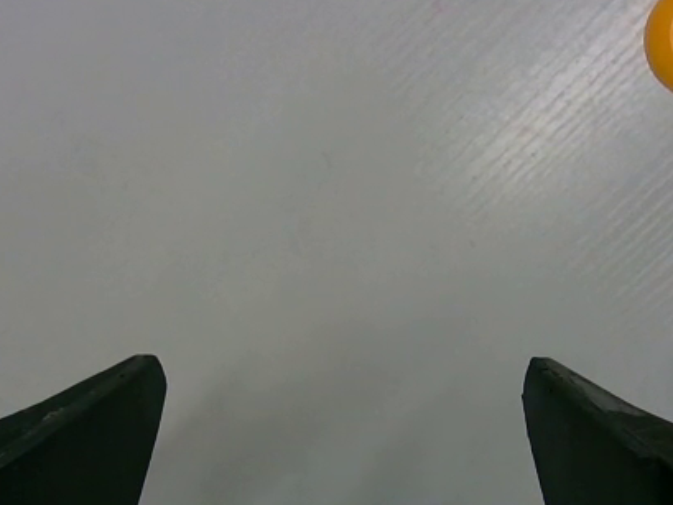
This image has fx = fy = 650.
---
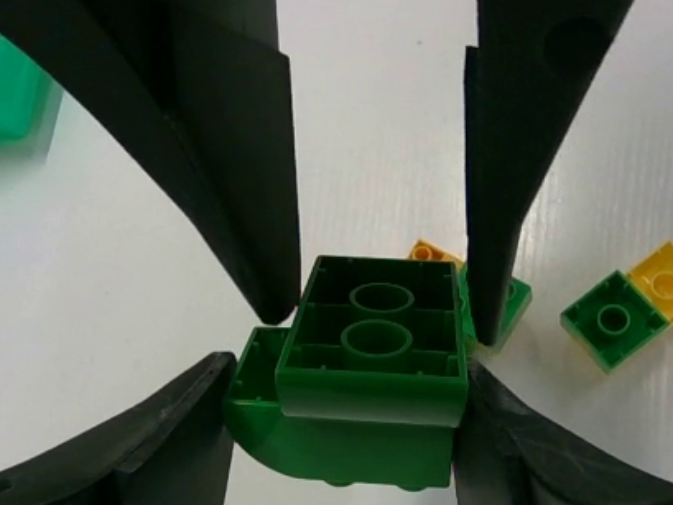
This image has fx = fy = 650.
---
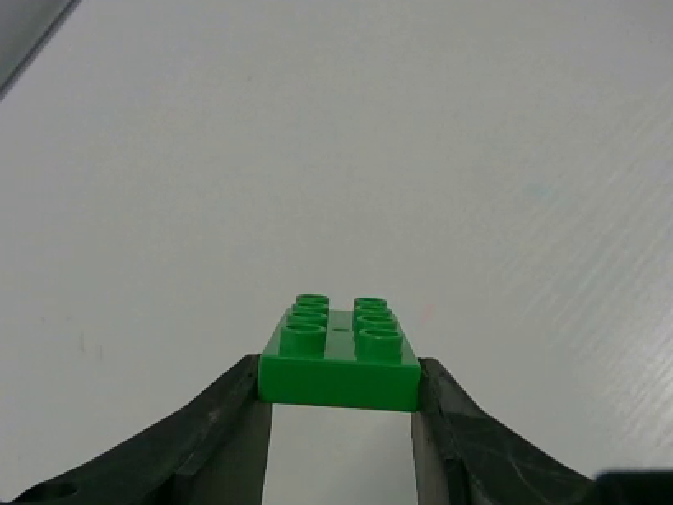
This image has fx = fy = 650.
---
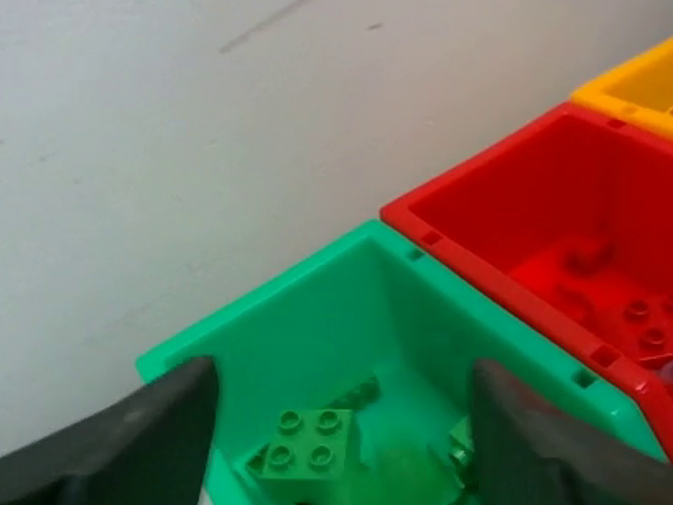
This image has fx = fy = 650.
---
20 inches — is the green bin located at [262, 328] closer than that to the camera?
yep
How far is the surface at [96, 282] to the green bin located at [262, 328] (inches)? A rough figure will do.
5 inches
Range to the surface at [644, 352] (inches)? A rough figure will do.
10 inches
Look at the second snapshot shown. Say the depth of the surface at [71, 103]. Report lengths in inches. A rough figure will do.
18 inches
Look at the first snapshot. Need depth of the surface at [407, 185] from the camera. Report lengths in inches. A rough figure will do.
10 inches
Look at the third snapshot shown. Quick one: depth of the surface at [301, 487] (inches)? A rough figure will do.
11 inches
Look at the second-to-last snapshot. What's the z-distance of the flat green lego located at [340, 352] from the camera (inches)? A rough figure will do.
5 inches
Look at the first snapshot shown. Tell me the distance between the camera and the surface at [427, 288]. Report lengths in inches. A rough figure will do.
10 inches
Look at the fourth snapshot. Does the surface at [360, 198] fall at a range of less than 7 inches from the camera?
nope
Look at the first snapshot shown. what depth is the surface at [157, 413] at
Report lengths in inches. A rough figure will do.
6 inches
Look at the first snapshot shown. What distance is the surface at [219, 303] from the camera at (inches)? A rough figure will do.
11 inches
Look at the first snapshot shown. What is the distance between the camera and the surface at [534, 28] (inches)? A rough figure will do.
10 inches
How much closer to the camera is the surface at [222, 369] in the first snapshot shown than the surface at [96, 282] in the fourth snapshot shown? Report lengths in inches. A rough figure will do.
2 inches
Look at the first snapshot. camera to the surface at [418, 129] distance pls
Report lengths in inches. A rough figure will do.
10 inches
